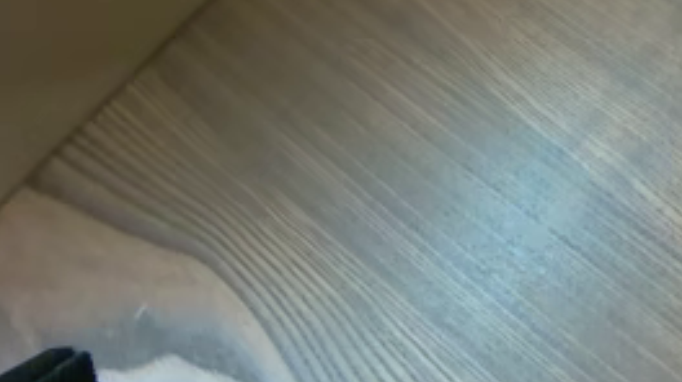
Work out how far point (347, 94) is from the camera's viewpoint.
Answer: Roughly 0.485 m from the viewpoint.
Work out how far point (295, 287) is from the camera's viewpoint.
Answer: Roughly 0.463 m from the viewpoint.
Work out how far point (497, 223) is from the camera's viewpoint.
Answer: Roughly 0.432 m from the viewpoint.
